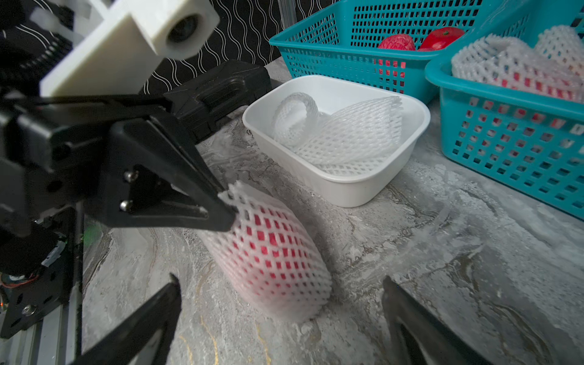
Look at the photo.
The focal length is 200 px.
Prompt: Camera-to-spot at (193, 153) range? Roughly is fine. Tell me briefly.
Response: Estimated at 5 in.

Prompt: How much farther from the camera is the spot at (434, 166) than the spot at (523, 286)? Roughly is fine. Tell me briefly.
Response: 4 in more distance.

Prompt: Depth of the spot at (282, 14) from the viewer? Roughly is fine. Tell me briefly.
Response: That's 27 in.

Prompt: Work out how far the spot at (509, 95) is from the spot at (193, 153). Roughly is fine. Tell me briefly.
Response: It's about 9 in.

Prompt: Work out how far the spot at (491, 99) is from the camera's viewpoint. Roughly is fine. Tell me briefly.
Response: Close to 7 in.

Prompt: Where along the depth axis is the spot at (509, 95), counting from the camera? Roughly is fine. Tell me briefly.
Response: Estimated at 6 in.

